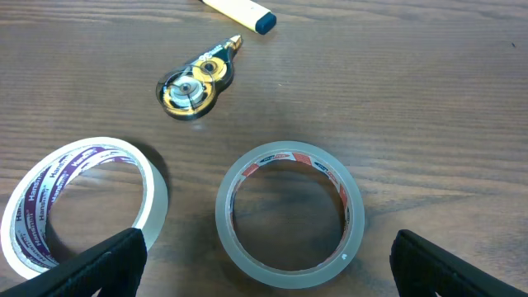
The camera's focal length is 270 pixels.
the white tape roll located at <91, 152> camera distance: 187 millimetres.
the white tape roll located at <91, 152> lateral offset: Left: 123 millimetres.
